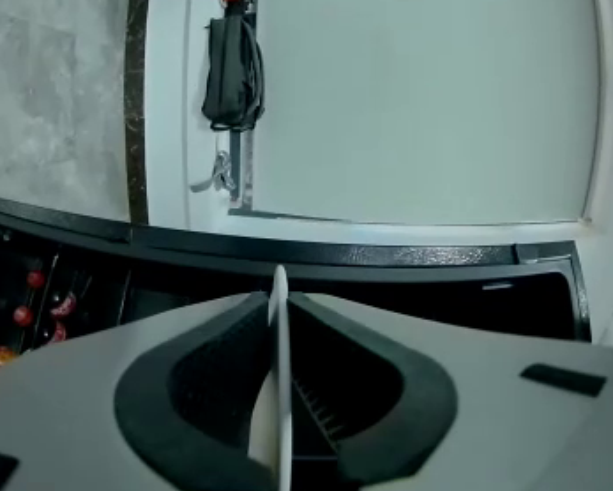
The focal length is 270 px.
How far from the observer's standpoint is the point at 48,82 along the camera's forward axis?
425 millimetres

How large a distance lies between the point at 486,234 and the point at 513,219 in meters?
0.246

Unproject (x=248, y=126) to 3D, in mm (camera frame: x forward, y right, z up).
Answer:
(919, -219, 443)

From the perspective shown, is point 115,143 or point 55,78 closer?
point 55,78

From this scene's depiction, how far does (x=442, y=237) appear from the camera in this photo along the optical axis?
1.133m

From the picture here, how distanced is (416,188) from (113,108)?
4.178 feet

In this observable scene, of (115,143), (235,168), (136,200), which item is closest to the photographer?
(115,143)

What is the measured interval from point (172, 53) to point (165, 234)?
2.755 feet

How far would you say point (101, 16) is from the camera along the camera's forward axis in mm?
499

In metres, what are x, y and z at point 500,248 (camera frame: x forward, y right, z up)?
(0.248, 0.194, -0.013)

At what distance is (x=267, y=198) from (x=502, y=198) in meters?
1.140

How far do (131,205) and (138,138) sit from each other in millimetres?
283

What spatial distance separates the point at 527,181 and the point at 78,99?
1.909m

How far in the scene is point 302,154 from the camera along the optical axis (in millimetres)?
1069

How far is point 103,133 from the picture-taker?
0.708m

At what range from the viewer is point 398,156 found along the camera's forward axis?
107.8 centimetres

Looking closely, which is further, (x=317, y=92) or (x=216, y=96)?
(x=317, y=92)

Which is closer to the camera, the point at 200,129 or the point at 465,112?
the point at 200,129

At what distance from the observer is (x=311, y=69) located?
907 mm

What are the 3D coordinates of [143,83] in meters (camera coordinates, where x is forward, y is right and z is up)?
(0.724, -0.582, 0.546)

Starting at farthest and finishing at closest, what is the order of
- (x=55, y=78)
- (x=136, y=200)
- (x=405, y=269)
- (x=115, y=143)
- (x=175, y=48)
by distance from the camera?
(x=136, y=200)
(x=115, y=143)
(x=175, y=48)
(x=55, y=78)
(x=405, y=269)

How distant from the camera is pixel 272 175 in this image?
110.9 centimetres

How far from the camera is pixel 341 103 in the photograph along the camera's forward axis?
0.972m
